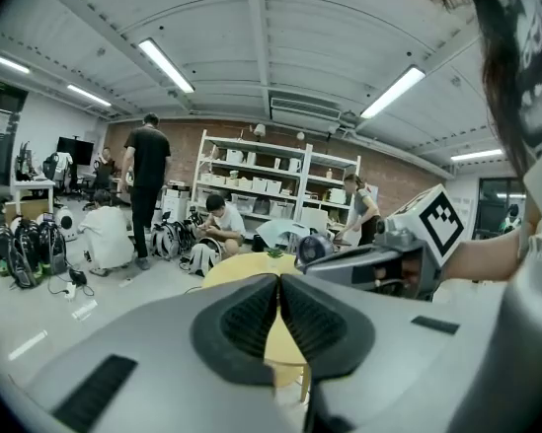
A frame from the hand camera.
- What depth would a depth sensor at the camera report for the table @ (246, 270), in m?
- 0.59 metres
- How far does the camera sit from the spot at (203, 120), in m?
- 2.90 metres
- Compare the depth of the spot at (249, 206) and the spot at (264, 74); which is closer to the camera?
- The spot at (264, 74)
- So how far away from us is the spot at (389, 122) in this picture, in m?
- 2.12 metres
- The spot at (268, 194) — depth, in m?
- 2.54 metres
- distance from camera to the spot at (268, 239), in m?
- 1.81 metres
